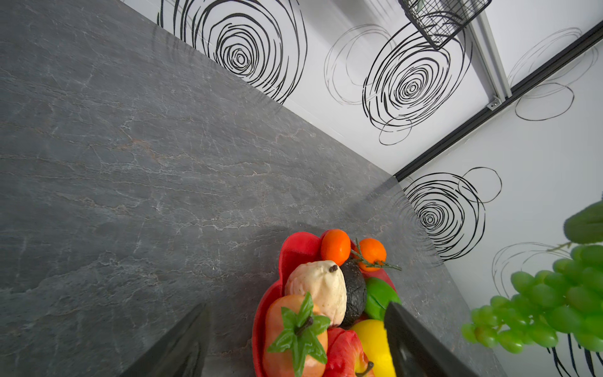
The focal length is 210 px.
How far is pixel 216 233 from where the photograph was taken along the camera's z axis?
23.9cm

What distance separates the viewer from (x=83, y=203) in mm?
177

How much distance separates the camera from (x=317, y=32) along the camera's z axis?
496mm

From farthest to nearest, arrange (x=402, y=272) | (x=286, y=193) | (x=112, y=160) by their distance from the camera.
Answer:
(x=402, y=272)
(x=286, y=193)
(x=112, y=160)

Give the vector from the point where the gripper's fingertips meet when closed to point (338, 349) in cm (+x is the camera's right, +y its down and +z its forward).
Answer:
(3.4, 7.5, 8.5)

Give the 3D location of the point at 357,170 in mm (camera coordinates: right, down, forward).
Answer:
(178, -61, 646)

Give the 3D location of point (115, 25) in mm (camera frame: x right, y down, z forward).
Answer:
(-277, -233, 316)

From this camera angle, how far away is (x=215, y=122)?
1.118ft

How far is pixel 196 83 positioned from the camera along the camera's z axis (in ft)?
1.20

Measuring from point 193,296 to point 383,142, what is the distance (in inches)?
30.27

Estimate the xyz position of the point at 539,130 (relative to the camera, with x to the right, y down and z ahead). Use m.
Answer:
(0.734, -0.175, 0.643)

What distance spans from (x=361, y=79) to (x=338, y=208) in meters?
0.38

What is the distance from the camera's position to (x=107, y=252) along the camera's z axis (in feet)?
0.56

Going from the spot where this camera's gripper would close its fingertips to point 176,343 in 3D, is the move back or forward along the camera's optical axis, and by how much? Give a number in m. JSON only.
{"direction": "back", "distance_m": 0.026}

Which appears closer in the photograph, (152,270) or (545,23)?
(152,270)

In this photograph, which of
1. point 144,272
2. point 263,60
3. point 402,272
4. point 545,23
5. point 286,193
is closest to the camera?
point 144,272

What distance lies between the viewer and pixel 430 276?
562 mm

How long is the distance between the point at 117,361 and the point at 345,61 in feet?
2.11

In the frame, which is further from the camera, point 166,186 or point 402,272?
point 402,272

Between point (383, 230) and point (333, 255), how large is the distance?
1.068 feet

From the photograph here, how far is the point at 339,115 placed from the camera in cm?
66.4

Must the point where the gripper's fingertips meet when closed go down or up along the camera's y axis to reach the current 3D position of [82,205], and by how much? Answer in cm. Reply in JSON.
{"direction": "up", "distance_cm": 4.1}

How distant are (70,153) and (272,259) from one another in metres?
0.22

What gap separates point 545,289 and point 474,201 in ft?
2.24

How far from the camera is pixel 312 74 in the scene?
561 mm

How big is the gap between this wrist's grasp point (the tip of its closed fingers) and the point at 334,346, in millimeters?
119

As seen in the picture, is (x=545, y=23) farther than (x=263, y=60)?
Yes
